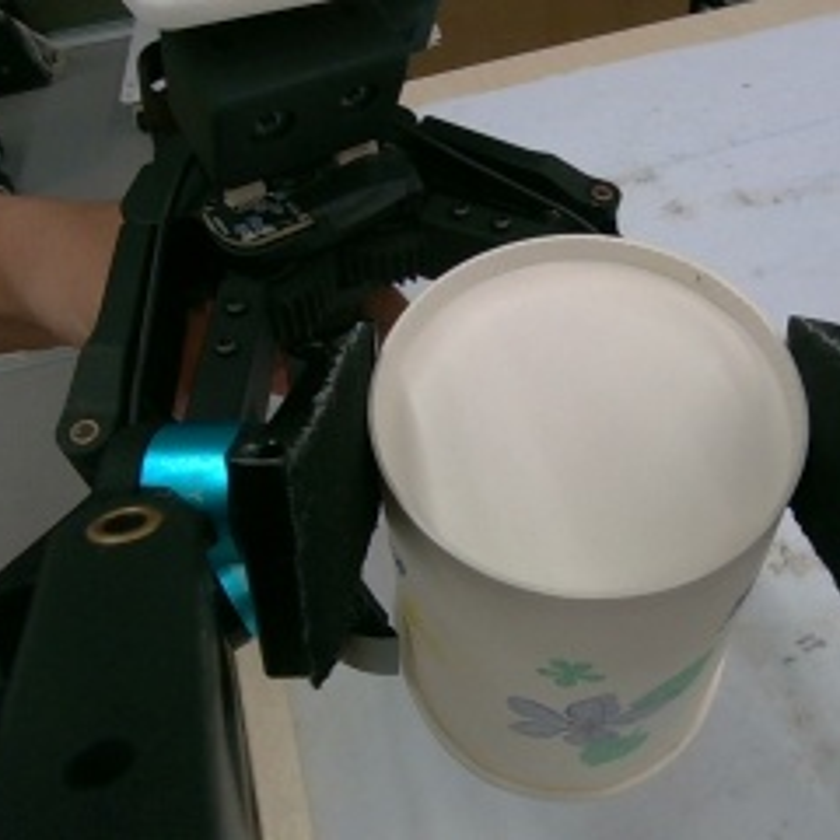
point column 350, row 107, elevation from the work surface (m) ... 0.164
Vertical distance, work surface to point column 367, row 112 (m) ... 0.161
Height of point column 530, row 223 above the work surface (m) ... 0.135
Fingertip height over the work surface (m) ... 0.149
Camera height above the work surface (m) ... 0.238
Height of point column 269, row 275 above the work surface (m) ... 0.140
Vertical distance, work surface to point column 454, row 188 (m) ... 0.137
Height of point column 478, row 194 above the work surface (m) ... 0.137
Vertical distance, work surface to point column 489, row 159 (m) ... 0.143
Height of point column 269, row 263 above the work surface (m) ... 0.142
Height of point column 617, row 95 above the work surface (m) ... 0.000
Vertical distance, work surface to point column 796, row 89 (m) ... 0.000
